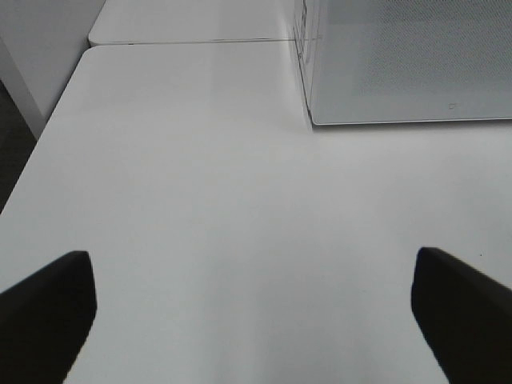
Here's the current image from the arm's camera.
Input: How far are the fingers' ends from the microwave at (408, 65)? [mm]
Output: 374 mm
